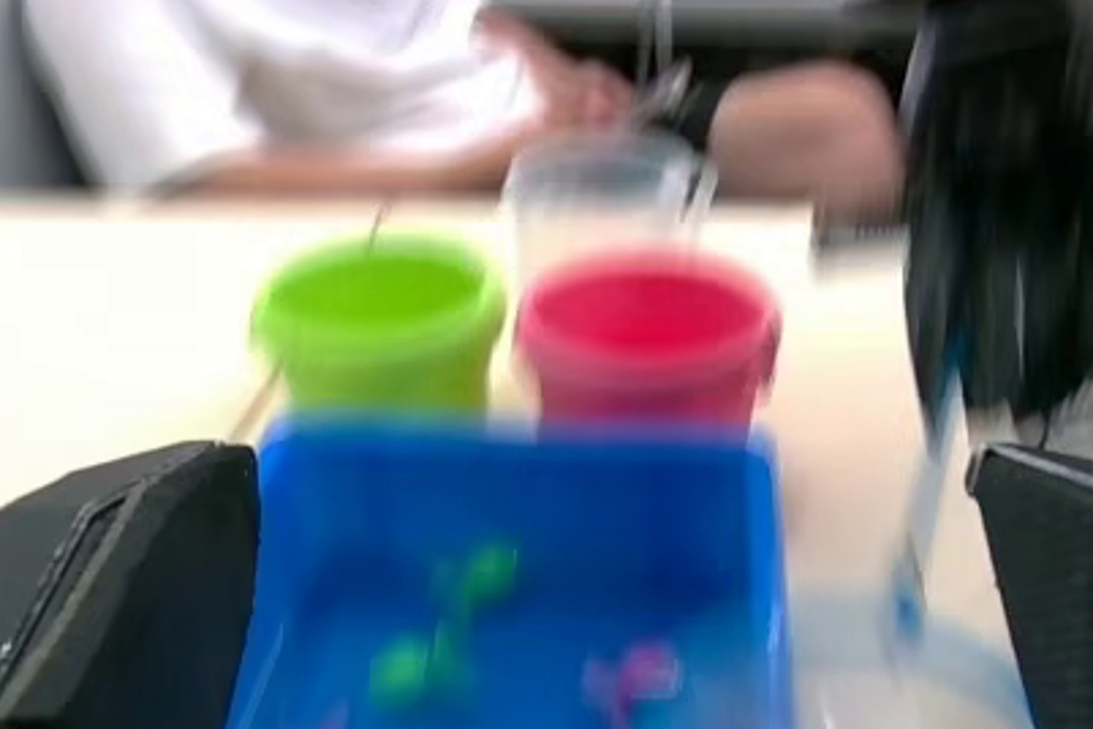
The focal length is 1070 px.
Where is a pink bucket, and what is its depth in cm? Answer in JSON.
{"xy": [648, 335], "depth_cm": 49.4}
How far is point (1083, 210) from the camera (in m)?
0.25
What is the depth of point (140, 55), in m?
0.85
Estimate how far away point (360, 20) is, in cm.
102.6
